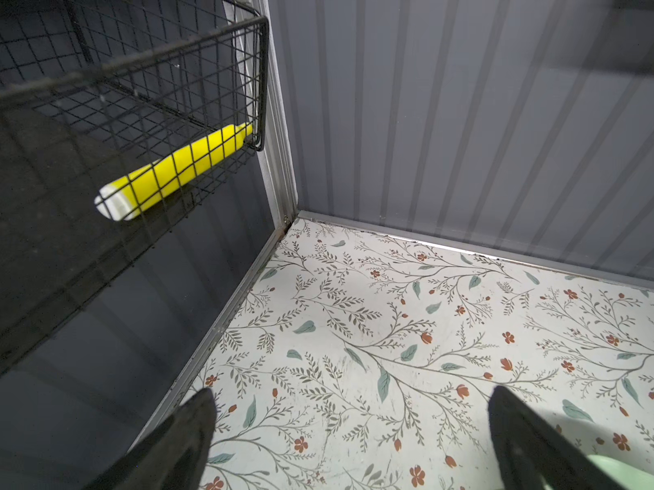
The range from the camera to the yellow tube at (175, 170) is 0.15 meters.
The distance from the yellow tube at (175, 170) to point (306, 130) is 0.38 meters.
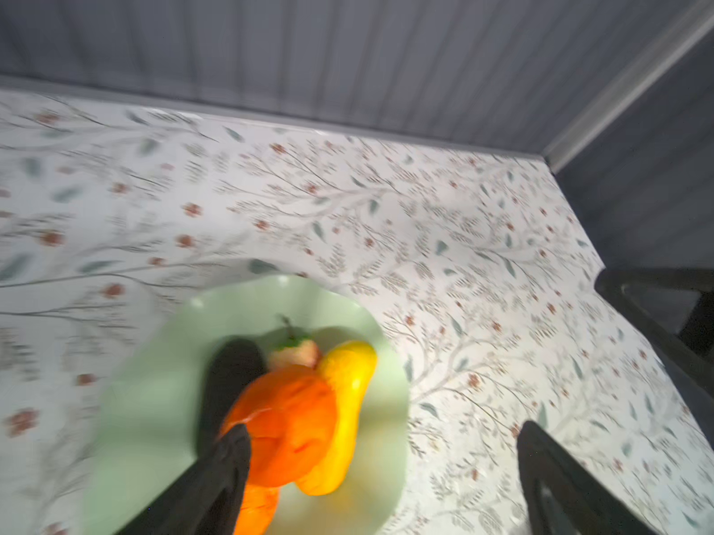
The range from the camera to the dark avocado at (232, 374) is 0.25 meters.
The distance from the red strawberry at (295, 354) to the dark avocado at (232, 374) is 0.05 meters.
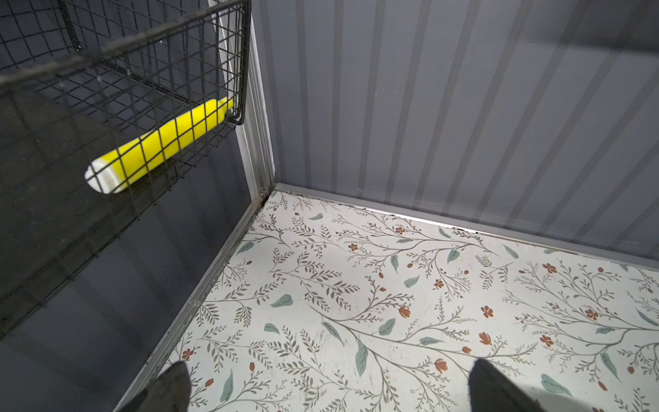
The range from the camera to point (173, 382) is 0.08 meters.
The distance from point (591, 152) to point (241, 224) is 0.58 meters.
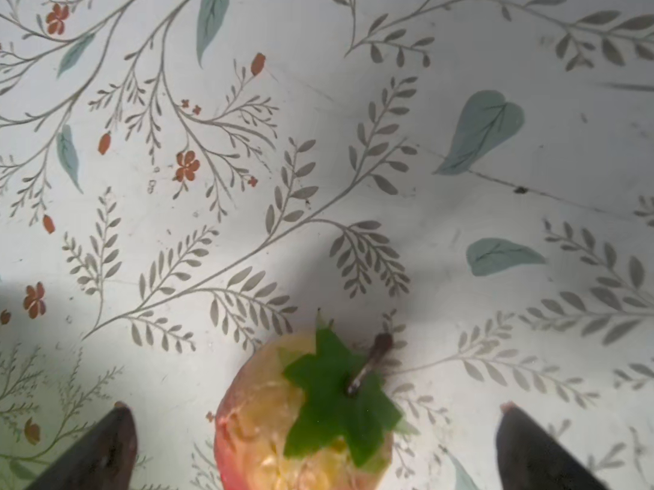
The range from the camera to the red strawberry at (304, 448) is 0.11 meters.
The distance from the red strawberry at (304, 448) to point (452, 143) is 0.10 meters.
